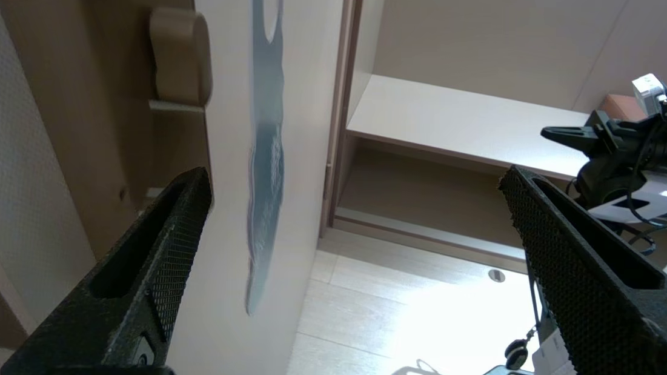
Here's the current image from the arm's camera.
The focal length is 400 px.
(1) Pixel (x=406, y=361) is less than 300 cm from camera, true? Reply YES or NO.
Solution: YES
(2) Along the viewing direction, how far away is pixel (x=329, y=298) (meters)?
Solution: 1.248 m
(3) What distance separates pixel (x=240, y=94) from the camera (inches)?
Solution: 14.9 in
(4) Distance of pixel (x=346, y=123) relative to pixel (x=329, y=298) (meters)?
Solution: 0.552 m
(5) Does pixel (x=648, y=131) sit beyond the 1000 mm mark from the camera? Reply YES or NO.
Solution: NO
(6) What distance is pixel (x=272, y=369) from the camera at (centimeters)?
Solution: 82.8 cm
